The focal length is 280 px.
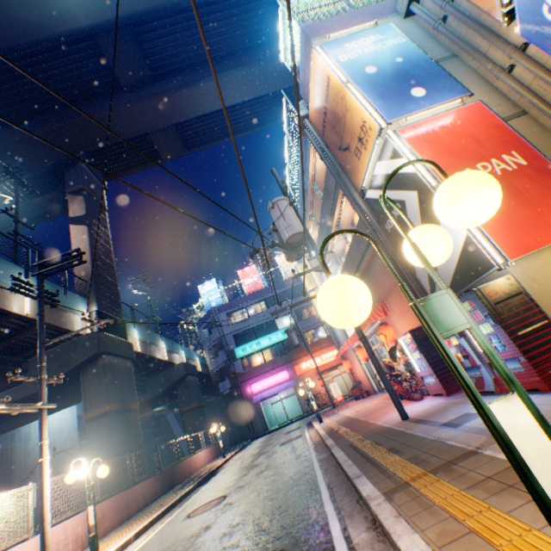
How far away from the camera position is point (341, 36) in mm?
9414

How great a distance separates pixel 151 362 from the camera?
82.2 ft

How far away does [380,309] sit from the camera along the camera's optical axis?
11.6 metres

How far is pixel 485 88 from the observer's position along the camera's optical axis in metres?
7.93

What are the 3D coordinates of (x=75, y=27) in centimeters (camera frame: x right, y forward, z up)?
(-1160, 1597, 1435)

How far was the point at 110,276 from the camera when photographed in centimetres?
2030

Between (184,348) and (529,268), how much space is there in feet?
107

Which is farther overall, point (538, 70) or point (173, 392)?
point (173, 392)

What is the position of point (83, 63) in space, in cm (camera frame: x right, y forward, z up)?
(-1290, 1855, 1429)

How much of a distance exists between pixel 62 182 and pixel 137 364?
55.3 ft

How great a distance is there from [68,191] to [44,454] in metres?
20.5

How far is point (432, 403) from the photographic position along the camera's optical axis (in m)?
7.95

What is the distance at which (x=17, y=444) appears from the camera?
1900 centimetres

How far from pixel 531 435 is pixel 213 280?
129ft

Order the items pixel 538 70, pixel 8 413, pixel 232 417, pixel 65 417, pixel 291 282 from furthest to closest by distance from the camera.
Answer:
pixel 291 282, pixel 232 417, pixel 65 417, pixel 8 413, pixel 538 70

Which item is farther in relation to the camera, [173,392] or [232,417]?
[232,417]

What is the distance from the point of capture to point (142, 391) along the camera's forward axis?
2698cm

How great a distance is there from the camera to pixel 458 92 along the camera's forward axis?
7836mm

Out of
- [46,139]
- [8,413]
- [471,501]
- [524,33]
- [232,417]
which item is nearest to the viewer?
[471,501]

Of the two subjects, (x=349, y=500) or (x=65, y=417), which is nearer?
(x=349, y=500)

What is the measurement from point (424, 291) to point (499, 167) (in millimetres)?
3623

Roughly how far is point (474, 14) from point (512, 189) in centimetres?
551

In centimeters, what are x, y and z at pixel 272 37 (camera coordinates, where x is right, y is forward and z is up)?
(-23, 2141, 1850)
